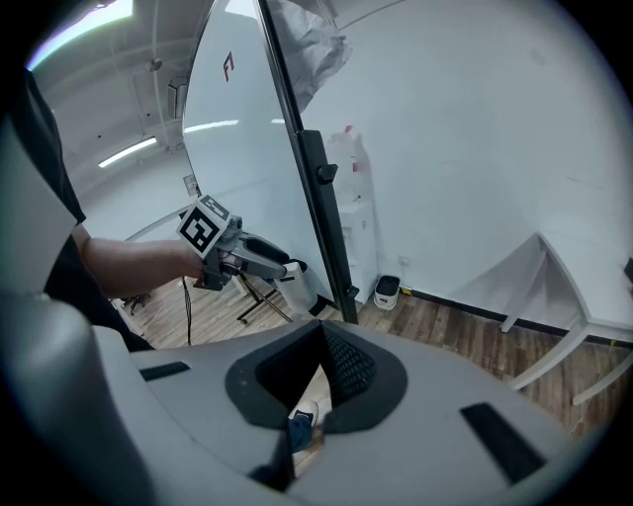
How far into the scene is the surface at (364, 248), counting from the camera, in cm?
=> Approx. 111.3 cm.
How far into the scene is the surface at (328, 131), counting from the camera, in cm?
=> Approx. 93.1 cm.
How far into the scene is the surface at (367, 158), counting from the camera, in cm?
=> Approx. 89.8 cm.
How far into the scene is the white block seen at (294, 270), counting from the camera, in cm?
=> Approx. 28.5 cm.
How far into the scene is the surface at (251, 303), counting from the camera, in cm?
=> Approx. 162.2 cm.
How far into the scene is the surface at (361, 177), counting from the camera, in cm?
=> Approx. 100.0 cm.
